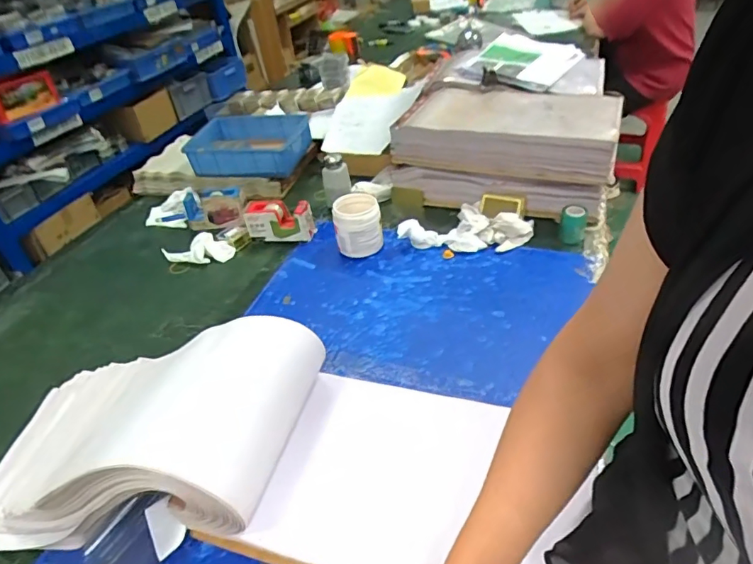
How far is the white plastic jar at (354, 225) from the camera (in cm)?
99.2
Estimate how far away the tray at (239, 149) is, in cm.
125.9
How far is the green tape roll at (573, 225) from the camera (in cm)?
97.2
